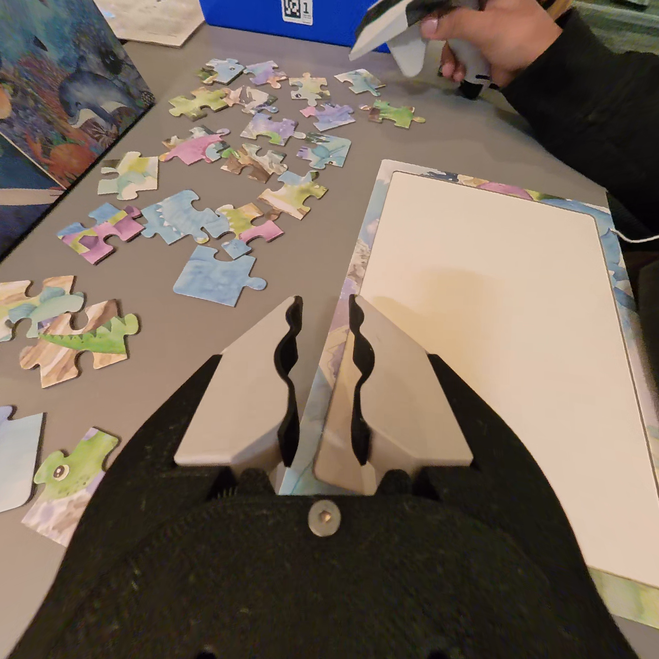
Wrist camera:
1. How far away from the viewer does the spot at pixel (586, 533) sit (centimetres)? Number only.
14.2
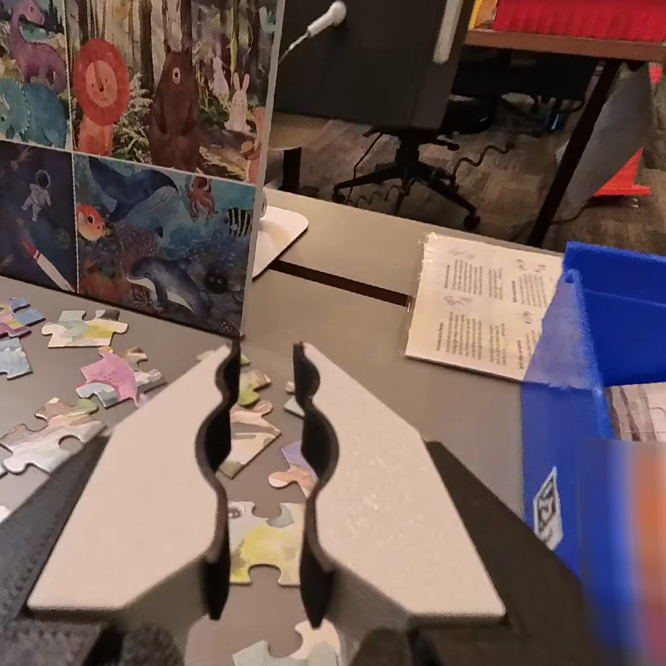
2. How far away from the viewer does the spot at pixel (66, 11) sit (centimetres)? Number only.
31.5
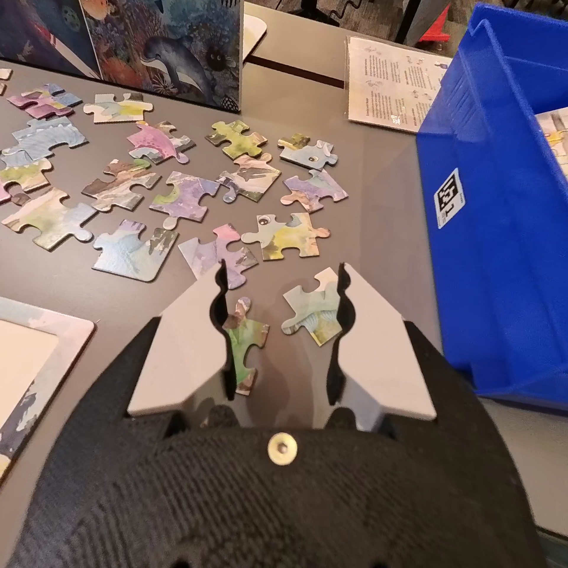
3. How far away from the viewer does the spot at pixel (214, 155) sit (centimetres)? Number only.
23.5
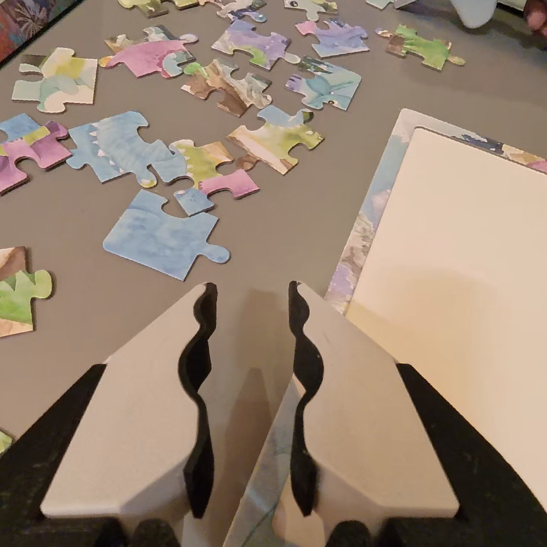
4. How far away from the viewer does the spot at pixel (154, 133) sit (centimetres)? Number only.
24.8
